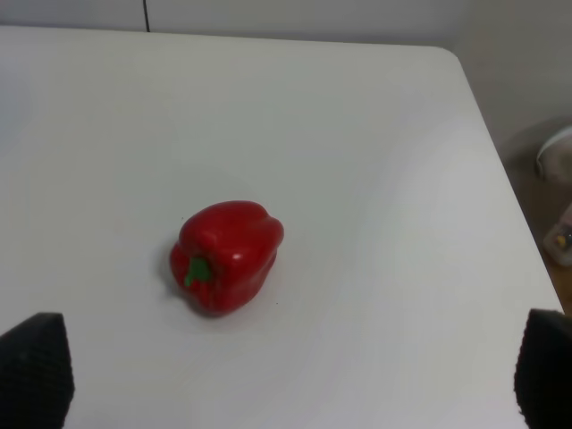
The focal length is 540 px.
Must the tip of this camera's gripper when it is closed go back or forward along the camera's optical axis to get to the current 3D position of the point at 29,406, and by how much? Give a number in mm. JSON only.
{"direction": "back", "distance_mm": 21}

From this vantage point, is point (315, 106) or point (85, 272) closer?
point (85, 272)

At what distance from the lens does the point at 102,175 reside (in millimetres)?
501

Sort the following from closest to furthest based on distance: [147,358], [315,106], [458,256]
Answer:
[147,358] < [458,256] < [315,106]

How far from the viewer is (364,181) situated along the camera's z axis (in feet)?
1.739

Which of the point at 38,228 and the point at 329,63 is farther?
the point at 329,63

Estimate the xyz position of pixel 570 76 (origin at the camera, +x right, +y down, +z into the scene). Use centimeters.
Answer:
(40.8, -20.1, 77.3)

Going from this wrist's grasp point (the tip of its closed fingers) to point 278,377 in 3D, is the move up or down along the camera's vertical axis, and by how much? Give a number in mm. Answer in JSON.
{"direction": "down", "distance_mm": 85}

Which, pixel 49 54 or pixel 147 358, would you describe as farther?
pixel 49 54

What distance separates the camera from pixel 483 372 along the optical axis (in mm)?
410

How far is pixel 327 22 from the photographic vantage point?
0.668m

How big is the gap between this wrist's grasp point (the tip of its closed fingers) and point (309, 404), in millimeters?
281

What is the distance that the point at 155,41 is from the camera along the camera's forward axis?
25.50 inches

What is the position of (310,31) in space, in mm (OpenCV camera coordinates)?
(33, -232, 675)

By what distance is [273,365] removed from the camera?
1.305 feet

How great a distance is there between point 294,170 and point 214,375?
22.3cm

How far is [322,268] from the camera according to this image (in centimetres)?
45.8

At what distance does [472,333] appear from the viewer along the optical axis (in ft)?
1.411

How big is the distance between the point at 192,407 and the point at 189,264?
0.100m

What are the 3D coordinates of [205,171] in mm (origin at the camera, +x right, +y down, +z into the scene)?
(-76, -45, 518)

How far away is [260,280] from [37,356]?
320mm

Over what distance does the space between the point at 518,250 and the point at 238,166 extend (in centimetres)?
27.1

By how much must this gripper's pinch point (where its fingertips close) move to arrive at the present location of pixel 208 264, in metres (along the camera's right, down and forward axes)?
(-0.059, 0.004, 0.271)

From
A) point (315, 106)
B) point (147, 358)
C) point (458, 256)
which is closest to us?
point (147, 358)

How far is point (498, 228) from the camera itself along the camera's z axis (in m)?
0.505

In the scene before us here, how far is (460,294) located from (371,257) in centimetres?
7.9

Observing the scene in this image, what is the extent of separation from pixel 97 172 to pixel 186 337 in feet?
0.626
